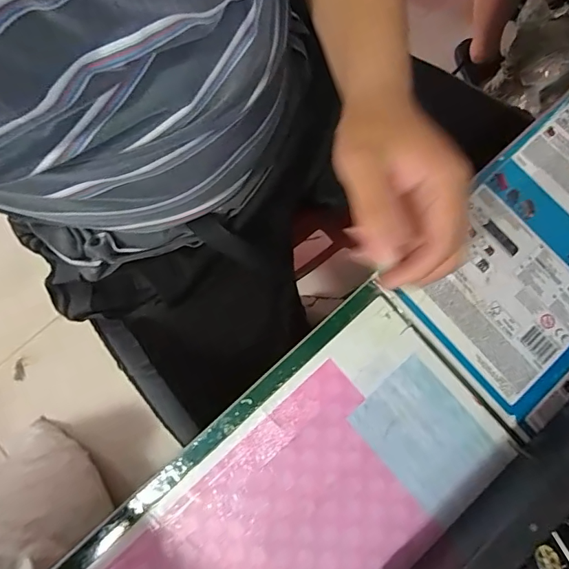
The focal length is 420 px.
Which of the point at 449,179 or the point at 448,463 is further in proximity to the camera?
the point at 448,463

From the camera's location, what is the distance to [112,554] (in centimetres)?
33.5

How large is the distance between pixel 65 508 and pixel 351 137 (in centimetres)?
90.7

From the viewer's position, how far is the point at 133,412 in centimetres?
108.9

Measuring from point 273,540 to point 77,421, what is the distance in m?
0.90

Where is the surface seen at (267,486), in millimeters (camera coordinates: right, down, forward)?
(-8, 141, 327)

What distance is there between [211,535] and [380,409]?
0.475 ft

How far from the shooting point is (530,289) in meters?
0.30

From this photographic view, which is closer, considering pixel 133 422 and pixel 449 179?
pixel 449 179

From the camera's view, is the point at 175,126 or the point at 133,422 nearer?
the point at 175,126

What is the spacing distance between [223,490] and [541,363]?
0.25 metres

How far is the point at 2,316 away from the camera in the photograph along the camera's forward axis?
1217 mm

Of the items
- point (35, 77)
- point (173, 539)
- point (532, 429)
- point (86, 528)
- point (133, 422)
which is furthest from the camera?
point (133, 422)

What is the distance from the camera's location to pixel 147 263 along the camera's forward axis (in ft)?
1.39

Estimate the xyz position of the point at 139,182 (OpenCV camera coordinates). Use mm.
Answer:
(-106, -79, 330)

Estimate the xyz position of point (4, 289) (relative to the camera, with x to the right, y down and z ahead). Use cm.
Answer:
(-71.3, -0.2, 124.2)

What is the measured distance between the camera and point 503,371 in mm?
303

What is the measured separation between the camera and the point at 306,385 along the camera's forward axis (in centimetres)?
32.6

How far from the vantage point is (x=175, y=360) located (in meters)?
0.48

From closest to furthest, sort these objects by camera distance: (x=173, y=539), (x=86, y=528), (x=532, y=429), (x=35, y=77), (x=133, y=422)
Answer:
(x=35, y=77), (x=532, y=429), (x=173, y=539), (x=86, y=528), (x=133, y=422)

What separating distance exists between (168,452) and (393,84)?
0.98 meters

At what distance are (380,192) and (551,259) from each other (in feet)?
0.58

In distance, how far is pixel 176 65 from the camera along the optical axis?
0.29 metres
